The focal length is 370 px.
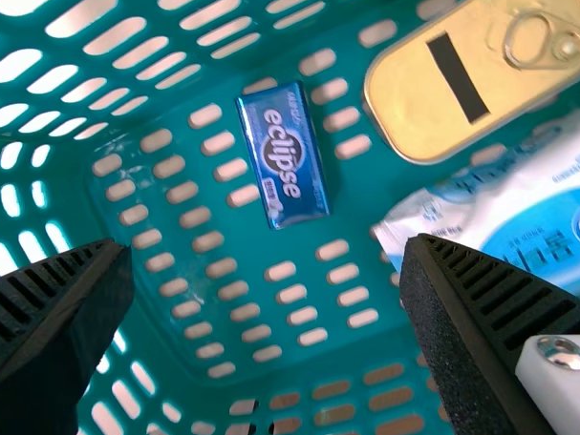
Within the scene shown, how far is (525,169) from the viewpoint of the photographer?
183 millimetres

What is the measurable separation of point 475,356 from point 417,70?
138 millimetres

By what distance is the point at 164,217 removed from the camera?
0.810ft

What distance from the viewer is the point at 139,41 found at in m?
0.14

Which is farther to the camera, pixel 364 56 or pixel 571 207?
pixel 364 56

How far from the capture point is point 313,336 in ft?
0.86

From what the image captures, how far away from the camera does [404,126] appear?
0.17m

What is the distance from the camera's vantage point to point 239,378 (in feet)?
0.89

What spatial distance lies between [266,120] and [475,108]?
0.10 m

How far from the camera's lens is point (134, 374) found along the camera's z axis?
0.24 meters

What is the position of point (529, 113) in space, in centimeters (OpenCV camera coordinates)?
(14.0, -6.1, 21.4)

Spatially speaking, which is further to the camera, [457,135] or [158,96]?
[158,96]

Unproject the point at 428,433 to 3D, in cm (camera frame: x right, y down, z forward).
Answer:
(6.8, 10.6, 18.0)

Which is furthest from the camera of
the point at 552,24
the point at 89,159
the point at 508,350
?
the point at 89,159

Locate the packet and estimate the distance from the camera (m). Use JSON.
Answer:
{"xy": [522, 211], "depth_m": 0.179}

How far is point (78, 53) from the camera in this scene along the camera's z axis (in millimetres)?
136

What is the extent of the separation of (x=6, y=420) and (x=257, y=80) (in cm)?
20.1

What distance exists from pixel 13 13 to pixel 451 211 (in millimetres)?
193
